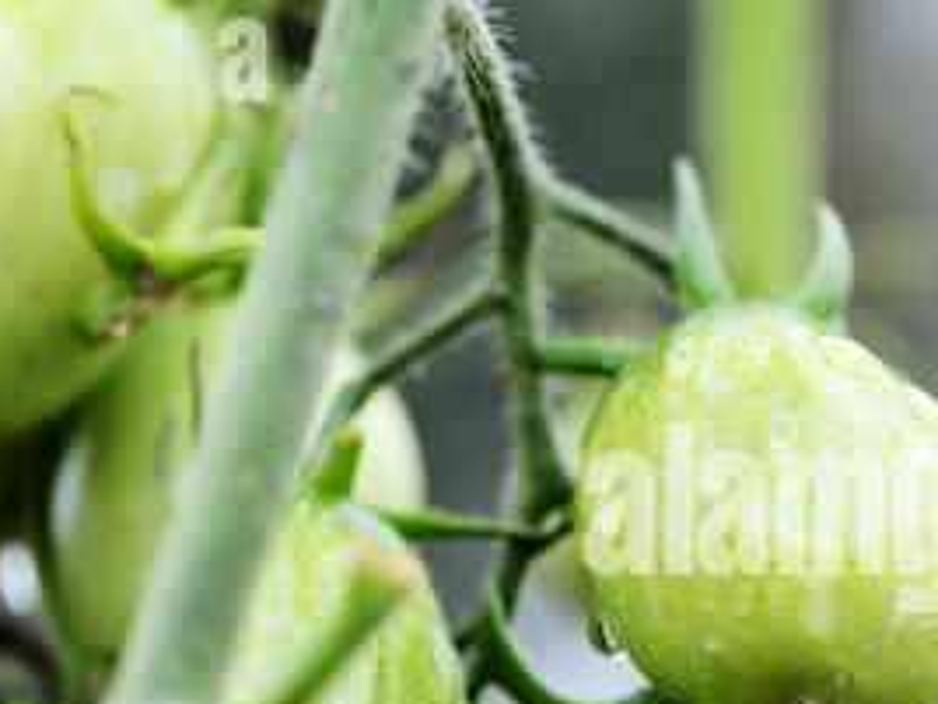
<question>At what distance from the camera does the tomato calyx at (x=138, y=253) appear in cm? Tell me briefly.</question>
<answer>Approximately 35.8 cm.</answer>
<question>Estimate how far from the lens the green tomato at (x=785, y=530) is. Answer in cm. Answer in a sentence.</question>
<answer>Its depth is about 30.3 cm.</answer>
<question>What is the true 3D distance from the green tomato at (x=785, y=530) to point (x=635, y=548) in cm? Tell me briefly.</question>
<answer>1.6 cm</answer>
<question>Taking depth into account, what's the distance between the tomato calyx at (x=138, y=253) and point (x=106, y=85) in cm? Answer in a sentence.</question>
<answer>That's roughly 2.0 cm.</answer>
<question>If I'm looking through this camera, how far away is point (x=645, y=376) in cm? Tell me briefly.</question>
<answer>Roughly 31.9 cm from the viewpoint.</answer>
<question>distance between point (x=57, y=352) and point (x=645, y=376) in cm? Tell me briefly.</question>
<answer>Best guess: 8.7 cm.</answer>
